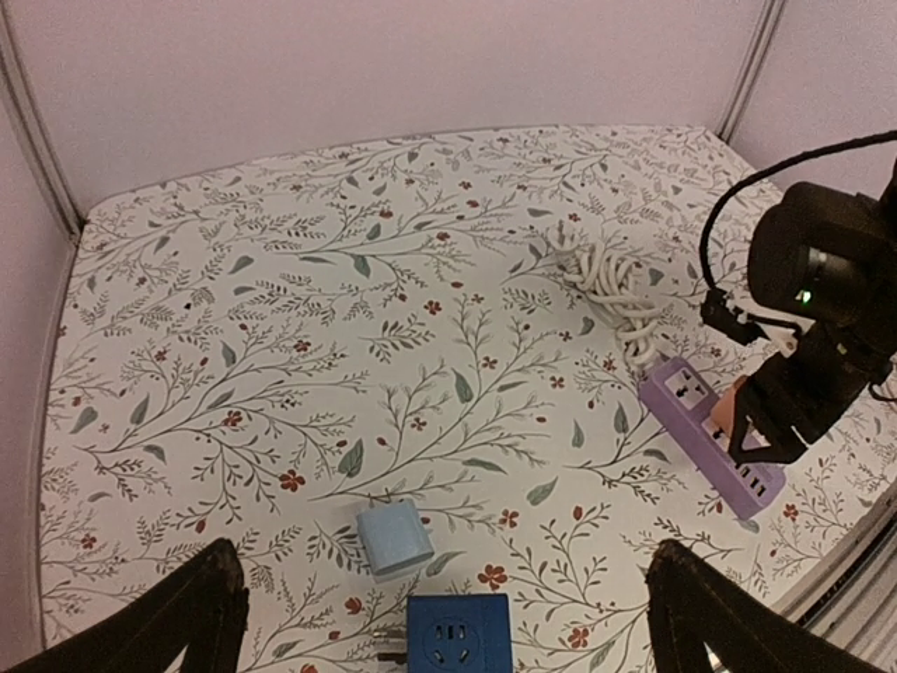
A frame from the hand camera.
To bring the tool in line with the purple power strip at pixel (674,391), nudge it right.
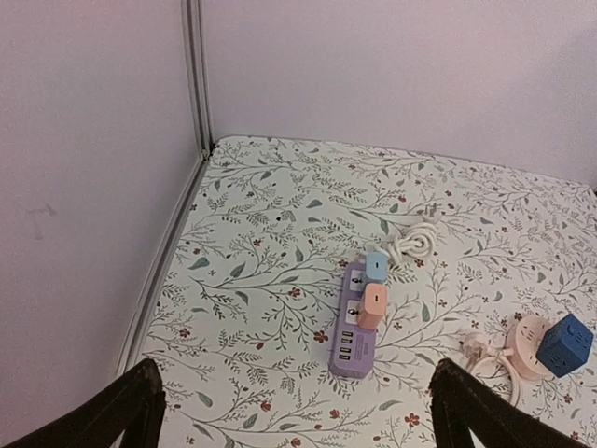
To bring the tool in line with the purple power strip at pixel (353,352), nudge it right.
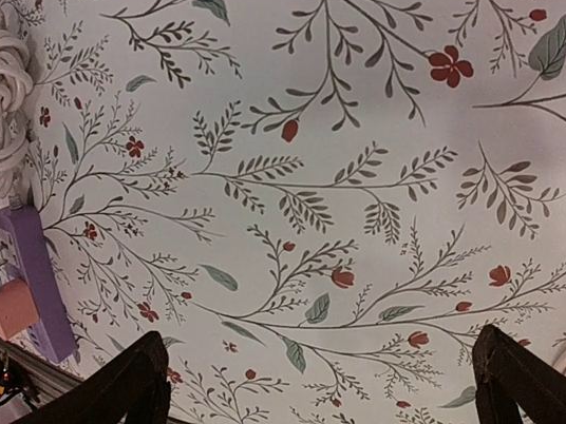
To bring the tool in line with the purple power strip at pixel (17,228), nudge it left.
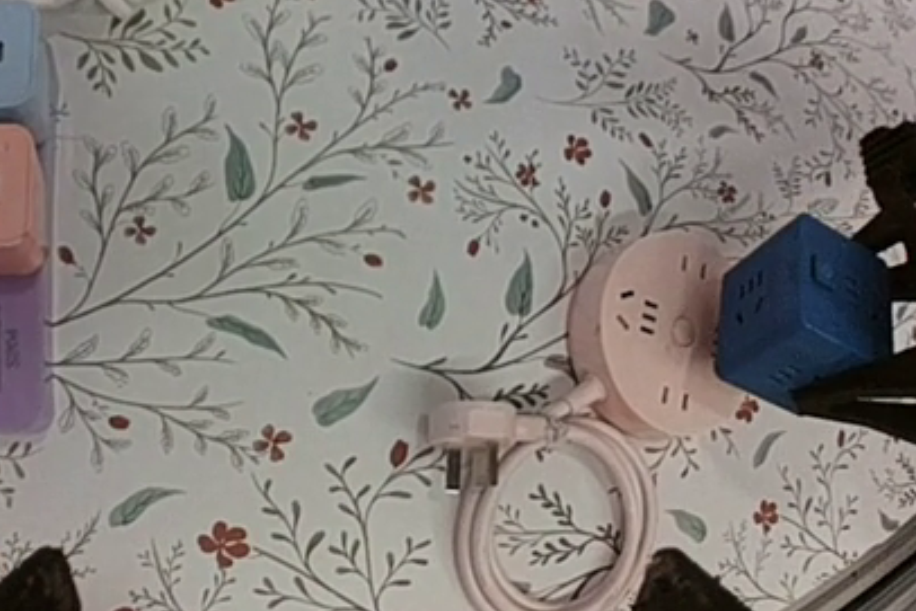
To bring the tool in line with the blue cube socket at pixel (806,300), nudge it right.
